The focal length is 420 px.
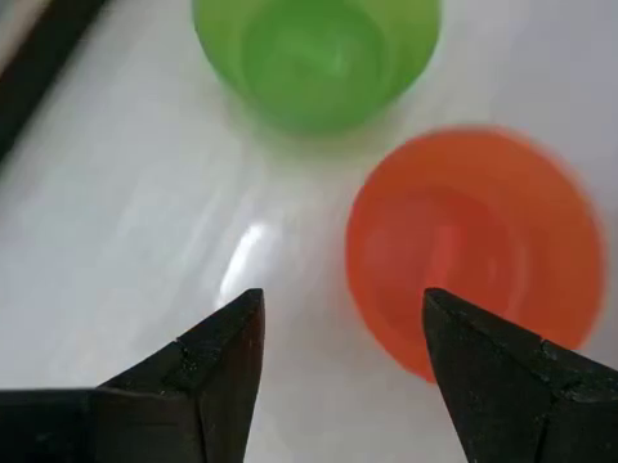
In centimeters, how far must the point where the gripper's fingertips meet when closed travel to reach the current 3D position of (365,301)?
10.0

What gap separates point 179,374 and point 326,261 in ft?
0.520

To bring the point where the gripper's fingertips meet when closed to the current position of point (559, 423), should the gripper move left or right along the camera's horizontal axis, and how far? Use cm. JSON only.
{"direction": "right", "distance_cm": 2.5}

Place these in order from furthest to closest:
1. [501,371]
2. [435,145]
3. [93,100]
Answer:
[93,100], [435,145], [501,371]

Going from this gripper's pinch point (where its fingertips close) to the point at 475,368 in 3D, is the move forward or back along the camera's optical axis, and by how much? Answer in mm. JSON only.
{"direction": "back", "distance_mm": 31}

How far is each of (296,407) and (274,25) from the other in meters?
0.198

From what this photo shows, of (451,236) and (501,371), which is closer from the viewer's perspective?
(501,371)

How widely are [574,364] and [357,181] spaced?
0.550 ft

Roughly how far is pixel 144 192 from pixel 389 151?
131mm

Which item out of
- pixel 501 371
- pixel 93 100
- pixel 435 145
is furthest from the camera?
pixel 93 100

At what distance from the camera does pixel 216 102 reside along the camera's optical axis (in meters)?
0.220

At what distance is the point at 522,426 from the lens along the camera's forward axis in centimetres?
6.5

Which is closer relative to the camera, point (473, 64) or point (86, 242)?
point (86, 242)

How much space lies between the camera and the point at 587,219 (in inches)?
7.25

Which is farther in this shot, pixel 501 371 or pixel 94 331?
pixel 94 331

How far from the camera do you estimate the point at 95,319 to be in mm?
204

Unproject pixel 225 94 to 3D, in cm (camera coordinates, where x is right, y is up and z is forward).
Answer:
(-4.4, 7.2, 22.0)

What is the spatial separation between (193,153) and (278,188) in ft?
0.156

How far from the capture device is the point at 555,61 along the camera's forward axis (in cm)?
24.5

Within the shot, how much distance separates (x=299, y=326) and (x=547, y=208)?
0.132m

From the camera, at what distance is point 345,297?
0.709 feet

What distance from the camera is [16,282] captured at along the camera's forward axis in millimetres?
202

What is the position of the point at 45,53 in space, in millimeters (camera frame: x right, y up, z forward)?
(-130, 88, 203)

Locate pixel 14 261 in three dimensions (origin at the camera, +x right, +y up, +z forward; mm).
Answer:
(-146, -15, 203)

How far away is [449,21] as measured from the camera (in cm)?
24.3

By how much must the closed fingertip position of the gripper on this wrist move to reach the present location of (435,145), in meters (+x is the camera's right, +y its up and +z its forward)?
(0.047, 0.058, 0.076)

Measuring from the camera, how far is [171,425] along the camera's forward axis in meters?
0.050
